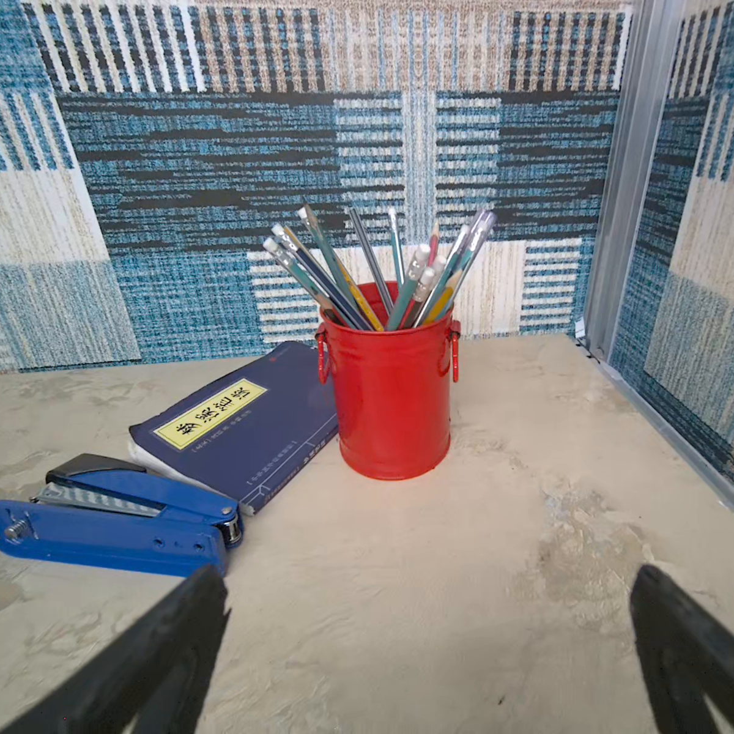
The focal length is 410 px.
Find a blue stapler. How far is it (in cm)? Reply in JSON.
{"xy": [111, 515], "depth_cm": 24.5}
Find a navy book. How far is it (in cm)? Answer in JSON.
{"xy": [241, 434], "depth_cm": 33.8}
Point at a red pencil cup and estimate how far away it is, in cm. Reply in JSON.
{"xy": [392, 370], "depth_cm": 27.0}
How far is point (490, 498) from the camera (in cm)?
29.7
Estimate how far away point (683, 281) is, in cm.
40.8
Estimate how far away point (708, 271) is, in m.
0.377
